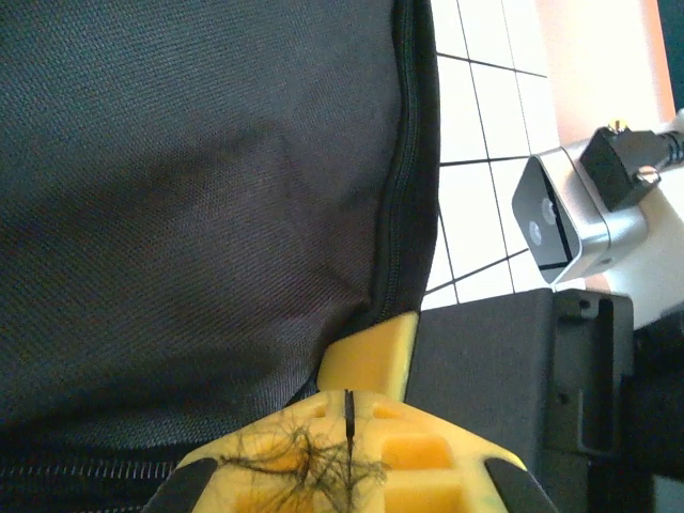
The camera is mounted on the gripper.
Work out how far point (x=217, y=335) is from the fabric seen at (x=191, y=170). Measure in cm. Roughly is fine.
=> 5
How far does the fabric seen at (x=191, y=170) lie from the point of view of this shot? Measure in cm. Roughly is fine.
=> 12
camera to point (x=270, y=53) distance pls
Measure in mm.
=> 140
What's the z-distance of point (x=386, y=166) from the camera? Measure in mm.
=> 177
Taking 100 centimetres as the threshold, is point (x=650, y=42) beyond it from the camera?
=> No.
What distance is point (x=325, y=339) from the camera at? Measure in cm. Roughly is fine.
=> 14
